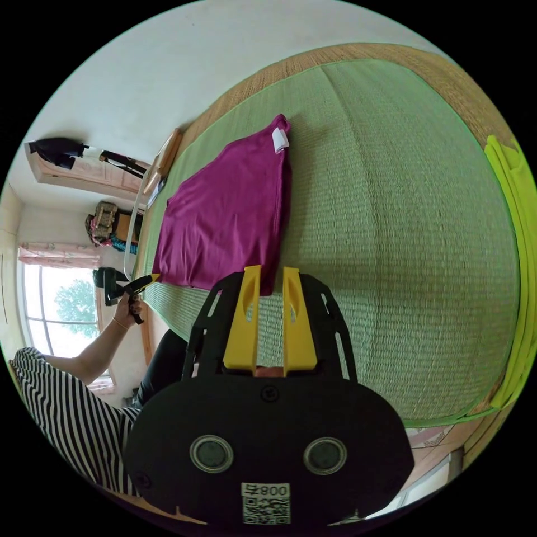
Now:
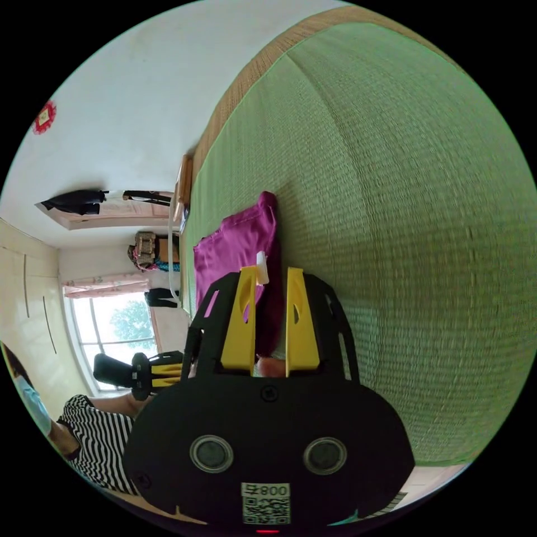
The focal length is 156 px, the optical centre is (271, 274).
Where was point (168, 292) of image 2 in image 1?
[117, 274]
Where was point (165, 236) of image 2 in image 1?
[128, 212]
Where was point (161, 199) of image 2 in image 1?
[135, 169]
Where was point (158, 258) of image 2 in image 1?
[114, 233]
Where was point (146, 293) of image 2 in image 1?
[94, 272]
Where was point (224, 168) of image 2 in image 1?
[223, 144]
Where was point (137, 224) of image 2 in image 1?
[103, 192]
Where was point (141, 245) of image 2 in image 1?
[100, 216]
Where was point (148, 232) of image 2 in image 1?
[111, 204]
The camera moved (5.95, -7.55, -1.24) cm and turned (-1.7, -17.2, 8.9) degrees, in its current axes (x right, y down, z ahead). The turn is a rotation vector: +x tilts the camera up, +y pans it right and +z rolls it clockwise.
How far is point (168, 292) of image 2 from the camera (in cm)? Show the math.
Same point in image 1: (117, 274)
Lens distortion: too large to triangulate
Depth ~ 356.2 cm
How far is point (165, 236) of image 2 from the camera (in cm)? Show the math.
Same point in image 1: (128, 212)
Lens distortion: too large to triangulate
Depth ~ 301.8 cm
